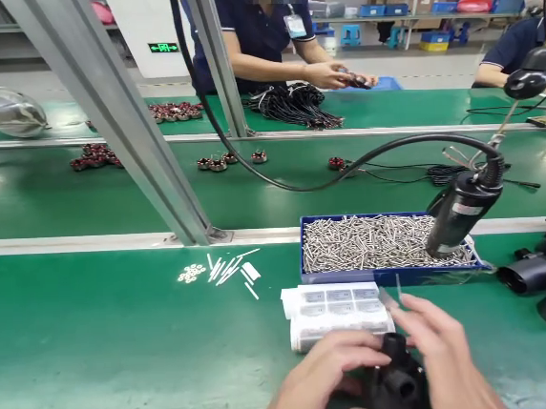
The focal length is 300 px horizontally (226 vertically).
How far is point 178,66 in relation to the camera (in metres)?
3.396

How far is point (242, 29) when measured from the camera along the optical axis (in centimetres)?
79.0

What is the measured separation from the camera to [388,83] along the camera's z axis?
4.851ft

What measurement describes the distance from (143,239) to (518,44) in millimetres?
1539

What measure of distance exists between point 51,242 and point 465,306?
662 mm

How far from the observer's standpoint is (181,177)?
1.379 ft

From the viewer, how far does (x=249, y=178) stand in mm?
711

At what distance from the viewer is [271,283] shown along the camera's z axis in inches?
17.44

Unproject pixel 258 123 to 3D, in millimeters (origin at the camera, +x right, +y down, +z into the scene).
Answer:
(-43, -331, 909)

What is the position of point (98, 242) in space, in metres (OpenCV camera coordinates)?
(-0.285, 0.080, 0.569)

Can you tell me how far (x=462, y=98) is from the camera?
1.016m

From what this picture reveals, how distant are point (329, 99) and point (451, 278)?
40.71 inches

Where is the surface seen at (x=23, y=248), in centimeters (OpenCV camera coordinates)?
(-39.9, 9.0, 57.6)

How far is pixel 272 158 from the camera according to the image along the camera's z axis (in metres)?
0.735

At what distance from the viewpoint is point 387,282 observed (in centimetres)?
38.1
